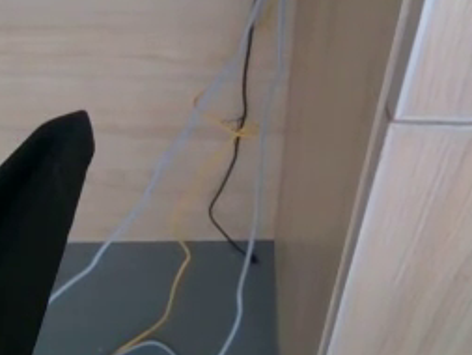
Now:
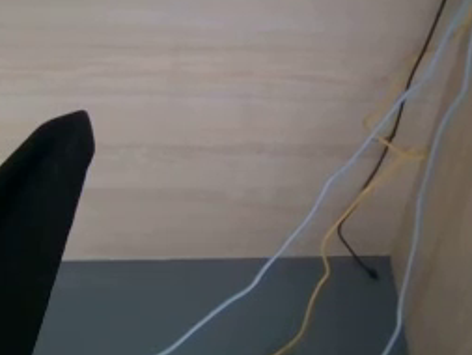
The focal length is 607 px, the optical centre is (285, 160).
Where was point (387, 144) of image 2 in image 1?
[237, 125]
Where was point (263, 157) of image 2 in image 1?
[118, 138]
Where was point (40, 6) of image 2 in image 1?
out of view
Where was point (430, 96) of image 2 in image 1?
[268, 75]
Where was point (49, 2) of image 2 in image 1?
out of view
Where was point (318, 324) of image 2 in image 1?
[189, 307]
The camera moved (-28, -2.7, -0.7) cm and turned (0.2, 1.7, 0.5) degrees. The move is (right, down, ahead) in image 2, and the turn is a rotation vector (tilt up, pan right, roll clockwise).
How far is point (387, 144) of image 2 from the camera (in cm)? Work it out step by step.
In image 1: (237, 125)
Lens distortion: small
Corrected for the turn = (237, 125) rotated by (-0.2, -1.7, -0.5) degrees = (219, 128)
Parallax in x = 219 - 387 = -168 px
Pixels from centre = 219 - 285 = -66 px
Depth = (focal length · move right - pixels from centre · move ahead) / parallax = (607 · (-28) - (-66) · (-0.7)) / (-168) = (-16996 - 46.2) / (-168) = -17042.2 / (-168) = 101.4 cm
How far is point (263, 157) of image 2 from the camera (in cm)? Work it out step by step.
In image 1: (118, 138)
Lens distortion: small
Corrected for the turn = (118, 138) rotated by (-0.2, -1.7, -0.5) degrees = (98, 141)
Parallax in x = 98 - 263 = -165 px
Pixels from centre = 98 - 285 = -187 px
Depth = (focal length · move right - pixels from centre · move ahead) / parallax = (607 · (-28) - (-187) · (-0.7)) / (-165) = (-16996 - 130.9) / (-165) = -17126.9 / (-165) = 103.8 cm
